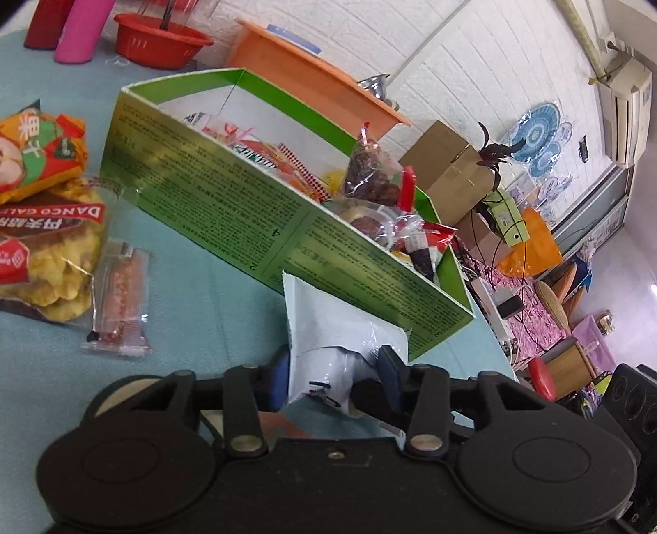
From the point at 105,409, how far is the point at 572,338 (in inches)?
113.03

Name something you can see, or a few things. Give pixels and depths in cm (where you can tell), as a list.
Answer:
- small clear-wrapped bar [119, 300]
- green box [246, 214]: 16.3 cm
- white snack packet [329, 329]: 15.0 cm
- orange packet [33, 152]

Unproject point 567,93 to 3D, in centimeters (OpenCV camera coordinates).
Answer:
(90.4, -73.6, 76.3)

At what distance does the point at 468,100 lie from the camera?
2.376ft

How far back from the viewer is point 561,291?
2.161m

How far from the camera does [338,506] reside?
4.3 centimetres

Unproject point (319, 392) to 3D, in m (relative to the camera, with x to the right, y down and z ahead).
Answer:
(-0.008, 0.052, 0.136)

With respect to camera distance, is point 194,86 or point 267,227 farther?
point 194,86

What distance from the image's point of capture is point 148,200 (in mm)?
160

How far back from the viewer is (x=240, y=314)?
0.562 ft

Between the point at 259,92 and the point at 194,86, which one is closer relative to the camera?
the point at 194,86

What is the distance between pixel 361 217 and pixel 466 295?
0.334 ft

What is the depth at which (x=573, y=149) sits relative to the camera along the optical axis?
1072 millimetres

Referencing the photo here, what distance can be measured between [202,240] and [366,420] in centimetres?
15.3

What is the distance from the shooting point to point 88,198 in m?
0.115

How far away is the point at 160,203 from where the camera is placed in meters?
0.162

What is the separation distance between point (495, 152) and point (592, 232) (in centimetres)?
235.9

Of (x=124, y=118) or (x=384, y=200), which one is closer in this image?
(x=124, y=118)
